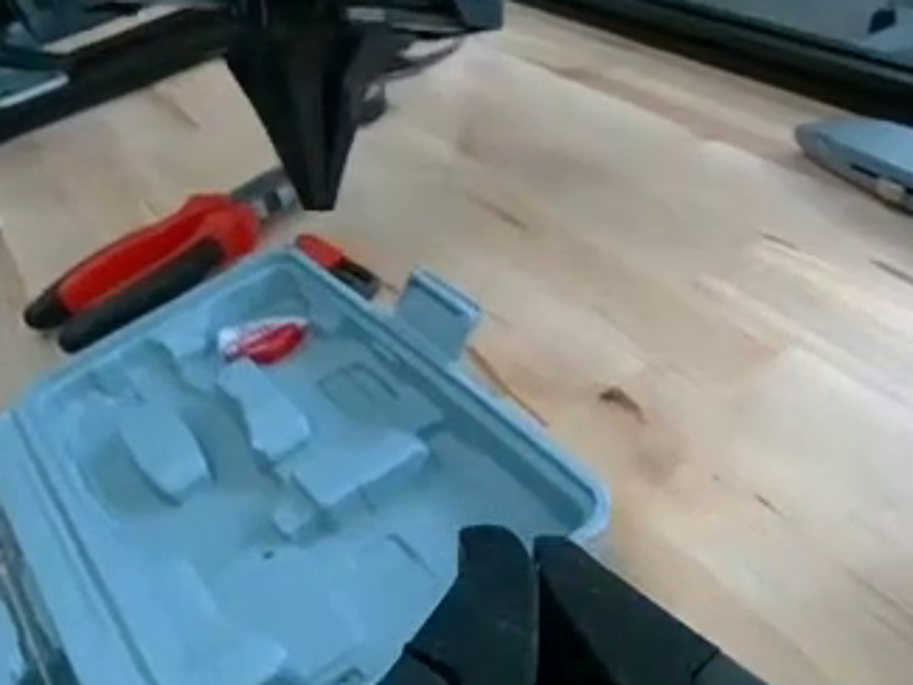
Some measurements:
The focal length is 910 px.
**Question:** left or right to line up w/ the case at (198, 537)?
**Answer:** Left

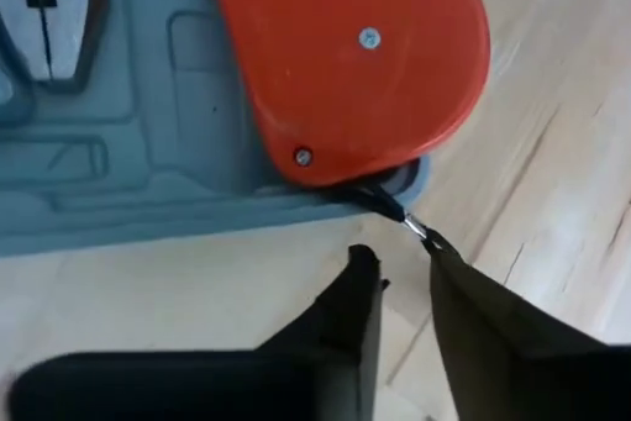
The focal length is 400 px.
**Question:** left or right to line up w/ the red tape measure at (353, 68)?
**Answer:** Left

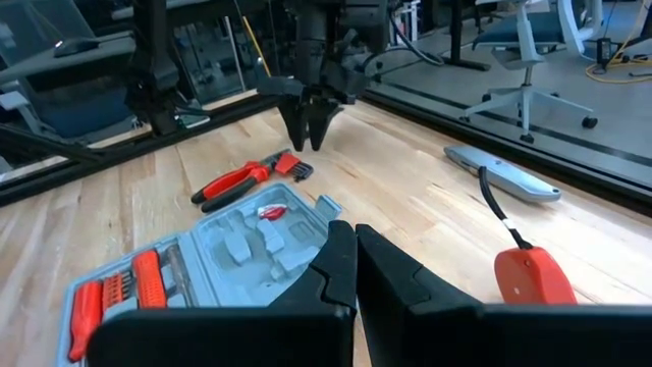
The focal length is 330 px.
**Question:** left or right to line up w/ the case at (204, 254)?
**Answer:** Left

